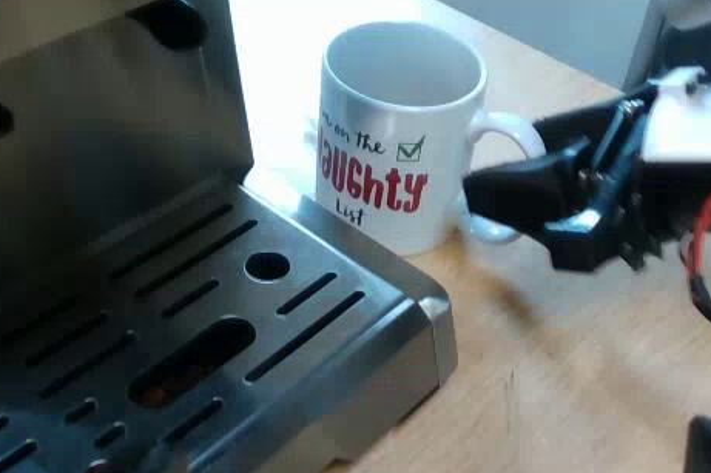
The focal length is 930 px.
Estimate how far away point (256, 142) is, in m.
0.542
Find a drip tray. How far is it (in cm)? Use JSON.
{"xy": [366, 321], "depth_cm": 37.2}
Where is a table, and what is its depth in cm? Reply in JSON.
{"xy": [597, 436], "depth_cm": 41.9}
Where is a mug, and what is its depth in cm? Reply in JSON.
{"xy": [397, 128], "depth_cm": 42.5}
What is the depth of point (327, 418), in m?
0.350
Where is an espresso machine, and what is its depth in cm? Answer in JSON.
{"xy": [73, 128], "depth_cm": 34.5}
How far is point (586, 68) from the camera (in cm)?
138.1
